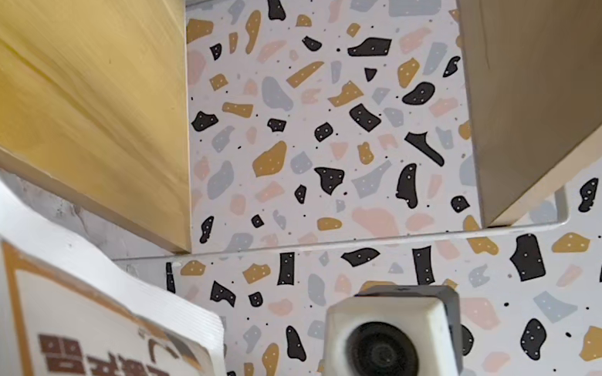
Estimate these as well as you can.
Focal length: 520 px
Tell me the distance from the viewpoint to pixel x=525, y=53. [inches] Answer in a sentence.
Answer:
From the lens, pixel x=525, y=53 is about 9.4 inches away.
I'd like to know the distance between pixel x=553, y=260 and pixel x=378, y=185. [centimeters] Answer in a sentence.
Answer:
From pixel x=553, y=260 to pixel x=378, y=185 it is 22.6 centimeters.
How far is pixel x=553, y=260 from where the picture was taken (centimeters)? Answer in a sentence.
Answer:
Relative to the camera, pixel x=553, y=260 sits at a depth of 78.3 centimeters.
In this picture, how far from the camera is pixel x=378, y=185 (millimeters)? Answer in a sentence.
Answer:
In camera coordinates, pixel x=378, y=185 has a depth of 815 millimeters.
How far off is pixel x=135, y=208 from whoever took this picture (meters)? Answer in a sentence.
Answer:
From the lens, pixel x=135, y=208 is about 0.242 meters away.
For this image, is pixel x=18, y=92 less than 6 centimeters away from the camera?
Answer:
no
